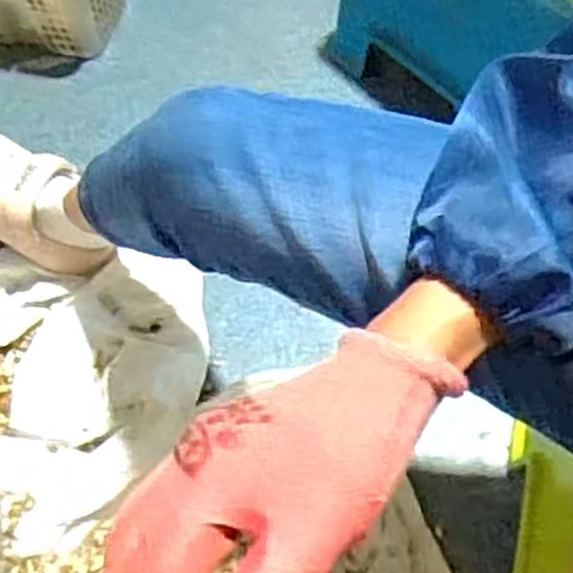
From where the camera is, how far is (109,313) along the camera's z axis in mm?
887

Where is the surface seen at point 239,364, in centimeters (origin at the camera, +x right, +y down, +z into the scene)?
(-4.7, 7.7, 87.7)

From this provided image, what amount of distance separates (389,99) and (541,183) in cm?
70.3

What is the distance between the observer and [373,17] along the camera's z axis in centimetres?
94.2

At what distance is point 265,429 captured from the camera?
0.31 meters

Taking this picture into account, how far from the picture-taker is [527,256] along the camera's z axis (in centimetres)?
32.9

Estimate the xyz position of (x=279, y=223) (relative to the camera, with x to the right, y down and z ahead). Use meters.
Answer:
(-0.004, -0.035, 0.464)

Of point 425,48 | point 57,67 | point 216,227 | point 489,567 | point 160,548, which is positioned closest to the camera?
point 160,548

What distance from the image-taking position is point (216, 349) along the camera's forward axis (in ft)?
2.90

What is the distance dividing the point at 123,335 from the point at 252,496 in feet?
1.95

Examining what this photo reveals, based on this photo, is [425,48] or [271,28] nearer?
[425,48]

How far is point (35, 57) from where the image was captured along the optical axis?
3.458ft

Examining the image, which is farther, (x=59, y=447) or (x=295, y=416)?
(x=59, y=447)

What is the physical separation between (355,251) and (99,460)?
43.2 centimetres

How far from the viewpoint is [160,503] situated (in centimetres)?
31.5

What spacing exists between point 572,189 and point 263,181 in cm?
17.4

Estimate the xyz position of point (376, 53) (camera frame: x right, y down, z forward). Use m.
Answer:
(0.107, -0.277, 0.978)

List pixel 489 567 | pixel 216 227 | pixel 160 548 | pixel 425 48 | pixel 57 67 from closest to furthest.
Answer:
pixel 160 548, pixel 216 227, pixel 489 567, pixel 425 48, pixel 57 67

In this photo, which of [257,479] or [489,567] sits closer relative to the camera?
[257,479]

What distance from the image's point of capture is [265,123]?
1.539 feet

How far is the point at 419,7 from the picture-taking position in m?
0.91

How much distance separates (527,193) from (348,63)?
715 millimetres

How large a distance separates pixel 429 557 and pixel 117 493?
0.29 metres
